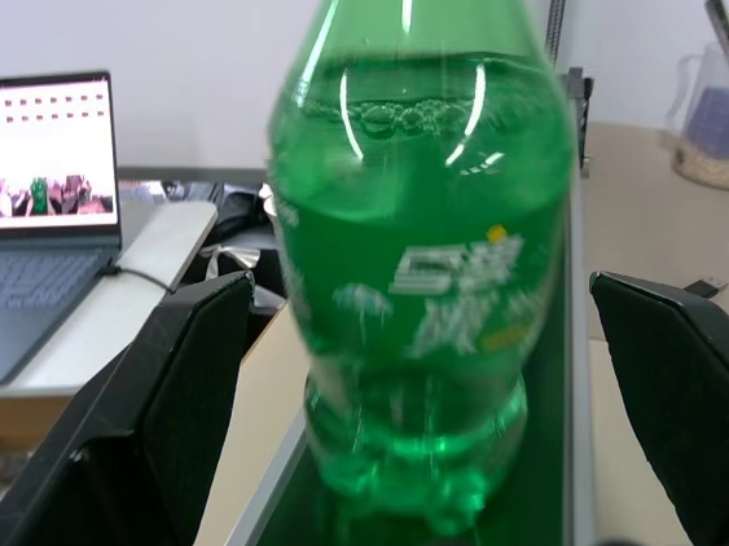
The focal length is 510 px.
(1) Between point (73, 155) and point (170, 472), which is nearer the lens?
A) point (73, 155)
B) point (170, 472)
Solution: B
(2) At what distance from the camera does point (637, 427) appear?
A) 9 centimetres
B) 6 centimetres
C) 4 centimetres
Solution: A
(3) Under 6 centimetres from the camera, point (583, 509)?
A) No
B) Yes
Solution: A
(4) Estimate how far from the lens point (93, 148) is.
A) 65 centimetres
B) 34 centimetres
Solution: A
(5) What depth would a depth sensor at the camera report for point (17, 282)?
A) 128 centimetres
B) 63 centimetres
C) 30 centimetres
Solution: B
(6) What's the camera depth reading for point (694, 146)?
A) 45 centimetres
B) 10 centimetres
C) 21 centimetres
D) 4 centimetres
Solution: A
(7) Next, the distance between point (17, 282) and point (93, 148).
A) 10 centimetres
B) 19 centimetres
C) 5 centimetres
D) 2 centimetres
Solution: B
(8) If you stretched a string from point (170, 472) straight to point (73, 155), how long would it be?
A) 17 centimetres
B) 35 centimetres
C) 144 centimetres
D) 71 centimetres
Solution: D
